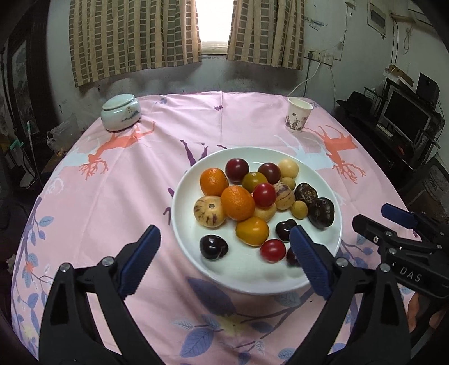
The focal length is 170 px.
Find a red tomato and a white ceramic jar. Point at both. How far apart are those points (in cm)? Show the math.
Red tomato: at (264, 194), depth ≈ 21.5 cm
White ceramic jar: at (120, 112), depth ≈ 40.4 cm
Offset in the image plane ≈ 40.5 cm
Depth offset = 40.4 - 21.5 = 18.9 cm
Total distance = sqrt(offset in the image plane^2 + depth offset^2) = sqrt(40.5^2 + 18.9^2) = 44.7 cm
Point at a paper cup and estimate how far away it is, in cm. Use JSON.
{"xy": [300, 109], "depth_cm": 38.7}
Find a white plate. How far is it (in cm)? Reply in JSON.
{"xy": [242, 271], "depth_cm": 19.1}
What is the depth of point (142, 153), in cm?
34.5
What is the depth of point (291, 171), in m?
0.28
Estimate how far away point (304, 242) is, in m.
0.09
